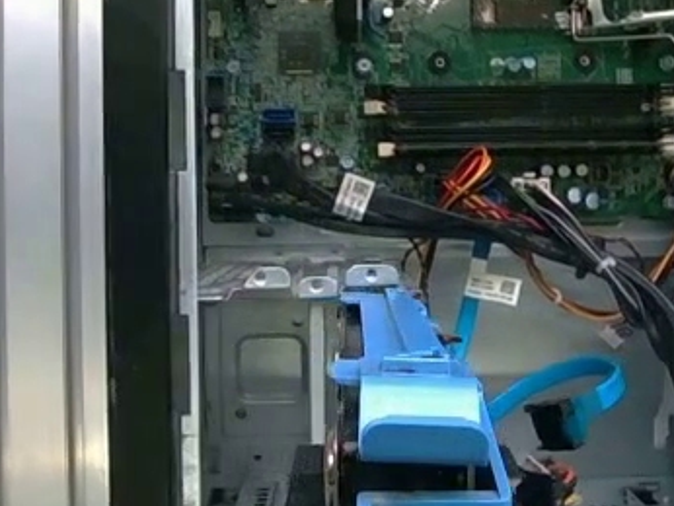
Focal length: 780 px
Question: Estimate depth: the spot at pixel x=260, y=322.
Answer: 16.2 in

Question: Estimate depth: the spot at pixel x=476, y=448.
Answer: 4.4 in

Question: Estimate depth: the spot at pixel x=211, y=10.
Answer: 15.2 in

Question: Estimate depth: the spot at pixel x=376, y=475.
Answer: 4.6 in

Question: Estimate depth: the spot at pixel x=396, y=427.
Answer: 4.4 in

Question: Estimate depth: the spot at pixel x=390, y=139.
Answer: 14.9 in

